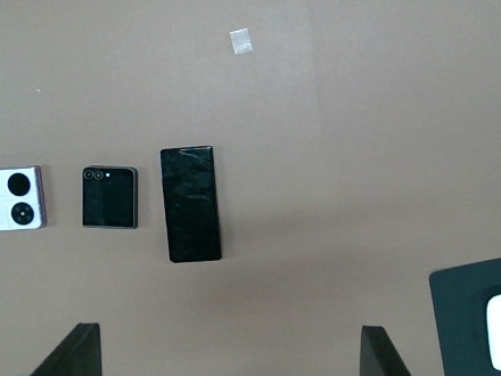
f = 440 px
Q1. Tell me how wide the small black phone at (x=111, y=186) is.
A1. 73 mm

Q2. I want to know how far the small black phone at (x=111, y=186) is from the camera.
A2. 591 mm

